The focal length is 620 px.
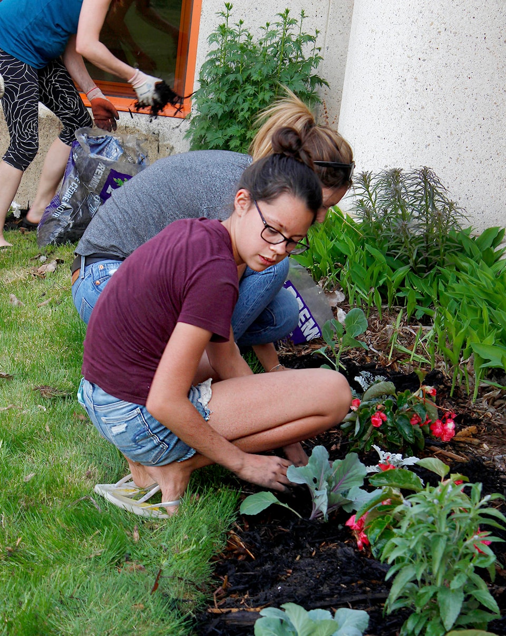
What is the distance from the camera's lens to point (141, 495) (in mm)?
2057

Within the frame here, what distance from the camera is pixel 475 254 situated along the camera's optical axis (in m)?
3.38

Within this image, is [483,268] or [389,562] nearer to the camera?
[389,562]

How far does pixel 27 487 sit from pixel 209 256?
39.2 inches

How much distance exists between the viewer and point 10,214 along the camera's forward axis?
5.27 meters

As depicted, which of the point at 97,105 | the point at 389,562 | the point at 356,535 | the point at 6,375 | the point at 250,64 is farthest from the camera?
the point at 250,64

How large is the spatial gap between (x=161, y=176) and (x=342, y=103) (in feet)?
8.33

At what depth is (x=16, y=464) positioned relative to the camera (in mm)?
2133

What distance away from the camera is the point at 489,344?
2.49 meters

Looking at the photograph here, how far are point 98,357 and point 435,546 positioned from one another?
1123mm

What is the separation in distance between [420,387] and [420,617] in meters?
1.05

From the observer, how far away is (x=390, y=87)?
3.93 metres

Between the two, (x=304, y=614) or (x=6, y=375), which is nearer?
(x=304, y=614)

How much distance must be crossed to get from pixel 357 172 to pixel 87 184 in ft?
5.93

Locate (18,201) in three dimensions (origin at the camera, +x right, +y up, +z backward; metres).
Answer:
(-2.04, 1.01, -5.38)

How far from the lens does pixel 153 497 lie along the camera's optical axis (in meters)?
2.07

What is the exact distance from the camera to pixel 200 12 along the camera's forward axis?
530 cm

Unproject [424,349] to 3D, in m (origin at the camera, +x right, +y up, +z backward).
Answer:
(0.83, -0.15, -3.02)

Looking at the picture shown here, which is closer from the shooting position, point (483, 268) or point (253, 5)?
point (483, 268)

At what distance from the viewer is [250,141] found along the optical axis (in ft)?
15.7

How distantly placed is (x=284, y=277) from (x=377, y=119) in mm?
1996

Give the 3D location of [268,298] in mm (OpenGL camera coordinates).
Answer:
(61, 78, -2531)

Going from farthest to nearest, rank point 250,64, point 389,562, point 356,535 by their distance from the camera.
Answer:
1. point 250,64
2. point 356,535
3. point 389,562
